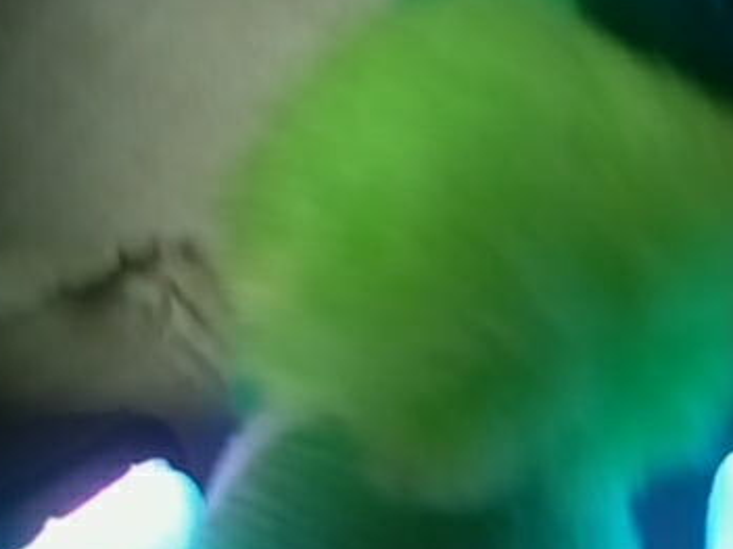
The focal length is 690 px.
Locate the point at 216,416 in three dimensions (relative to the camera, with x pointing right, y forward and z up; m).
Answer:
(-0.016, 0.077, -0.015)

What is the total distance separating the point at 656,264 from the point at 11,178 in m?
0.07

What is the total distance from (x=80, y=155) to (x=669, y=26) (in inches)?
2.43

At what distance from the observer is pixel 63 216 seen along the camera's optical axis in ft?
0.25

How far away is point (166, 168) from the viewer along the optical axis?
0.08 metres

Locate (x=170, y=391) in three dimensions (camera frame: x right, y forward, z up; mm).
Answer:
(-21, 76, -12)

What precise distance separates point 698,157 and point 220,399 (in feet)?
0.18

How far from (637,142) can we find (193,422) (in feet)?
0.18

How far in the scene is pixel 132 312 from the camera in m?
0.07

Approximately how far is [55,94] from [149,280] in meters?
0.02

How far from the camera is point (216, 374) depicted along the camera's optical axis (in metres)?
0.08

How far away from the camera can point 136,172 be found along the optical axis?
0.251 ft

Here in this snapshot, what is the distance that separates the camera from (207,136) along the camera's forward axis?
76mm

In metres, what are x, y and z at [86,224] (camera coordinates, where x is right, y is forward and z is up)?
(-0.030, 0.077, 0.005)

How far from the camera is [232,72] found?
7.6cm

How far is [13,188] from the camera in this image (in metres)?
0.08

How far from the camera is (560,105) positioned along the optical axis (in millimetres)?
47
